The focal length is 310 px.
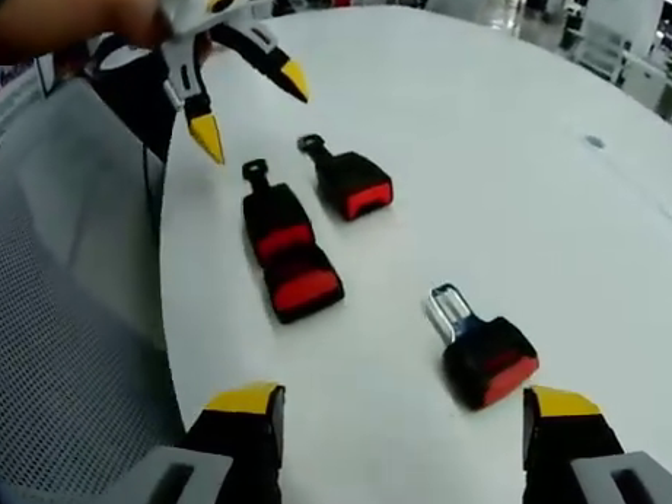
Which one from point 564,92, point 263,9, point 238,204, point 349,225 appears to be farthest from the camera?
point 263,9

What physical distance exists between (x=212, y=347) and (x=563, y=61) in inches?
46.99

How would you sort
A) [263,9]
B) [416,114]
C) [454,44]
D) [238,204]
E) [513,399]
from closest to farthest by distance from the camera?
[513,399], [238,204], [416,114], [454,44], [263,9]

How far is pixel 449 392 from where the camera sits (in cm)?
18.0

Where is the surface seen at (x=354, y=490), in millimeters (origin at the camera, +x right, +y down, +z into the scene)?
(4, 145, 149)

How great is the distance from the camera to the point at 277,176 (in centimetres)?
33.5

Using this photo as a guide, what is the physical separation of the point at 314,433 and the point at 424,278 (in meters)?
0.144

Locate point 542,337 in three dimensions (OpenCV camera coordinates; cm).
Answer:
(15.4, 6.8, 19.2)

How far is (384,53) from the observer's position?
2.076 feet

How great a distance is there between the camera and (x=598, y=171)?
31.0 cm

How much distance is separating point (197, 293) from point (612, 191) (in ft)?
1.634

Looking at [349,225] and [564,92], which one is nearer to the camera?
[349,225]

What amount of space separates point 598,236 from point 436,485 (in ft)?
0.950

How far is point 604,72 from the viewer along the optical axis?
1679mm

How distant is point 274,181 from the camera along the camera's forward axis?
0.332 meters

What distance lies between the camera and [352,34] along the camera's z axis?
80.3 cm

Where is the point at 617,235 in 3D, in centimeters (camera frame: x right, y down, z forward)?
(30.9, -1.6, 23.9)

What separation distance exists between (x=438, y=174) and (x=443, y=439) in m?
0.262

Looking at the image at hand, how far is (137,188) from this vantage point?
1.076ft

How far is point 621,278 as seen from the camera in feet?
0.678

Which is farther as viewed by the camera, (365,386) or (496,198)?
(496,198)

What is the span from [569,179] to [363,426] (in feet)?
1.192

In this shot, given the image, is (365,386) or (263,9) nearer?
(365,386)
